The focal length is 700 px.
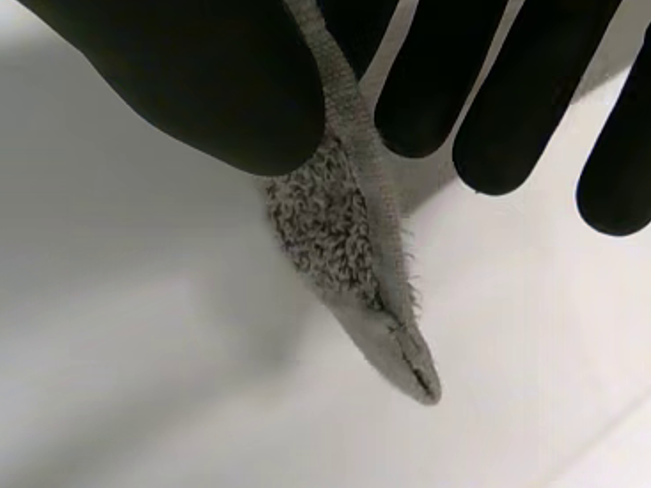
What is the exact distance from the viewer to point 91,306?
0.693 ft

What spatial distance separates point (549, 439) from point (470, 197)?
10.9 cm

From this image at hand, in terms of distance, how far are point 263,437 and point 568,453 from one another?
0.143 m

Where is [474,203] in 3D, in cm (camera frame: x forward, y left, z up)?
(28.1, -6.1, 1.7)

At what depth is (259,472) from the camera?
23.1 centimetres

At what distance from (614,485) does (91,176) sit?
25.7cm

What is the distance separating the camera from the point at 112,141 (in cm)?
21.7

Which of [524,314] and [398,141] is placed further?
[524,314]

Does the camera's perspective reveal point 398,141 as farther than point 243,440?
No

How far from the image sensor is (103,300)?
21.3cm

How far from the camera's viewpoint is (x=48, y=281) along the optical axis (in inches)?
8.13

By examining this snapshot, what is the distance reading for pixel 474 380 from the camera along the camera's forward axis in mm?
275

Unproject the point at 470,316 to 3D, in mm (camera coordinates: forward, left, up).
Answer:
(276, -58, -29)

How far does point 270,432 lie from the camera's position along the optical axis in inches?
9.20

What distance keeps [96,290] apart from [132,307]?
0.011 metres

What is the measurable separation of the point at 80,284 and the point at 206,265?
0.122 feet

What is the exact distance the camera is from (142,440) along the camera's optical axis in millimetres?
215

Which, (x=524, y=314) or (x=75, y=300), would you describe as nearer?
(x=75, y=300)

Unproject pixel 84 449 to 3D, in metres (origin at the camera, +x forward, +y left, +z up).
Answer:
(0.208, 0.067, -0.058)

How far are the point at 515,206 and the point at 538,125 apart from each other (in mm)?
171

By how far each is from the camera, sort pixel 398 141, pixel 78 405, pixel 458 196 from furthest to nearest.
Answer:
pixel 458 196, pixel 78 405, pixel 398 141

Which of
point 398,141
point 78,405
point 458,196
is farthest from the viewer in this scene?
point 458,196

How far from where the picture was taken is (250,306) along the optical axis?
0.234m
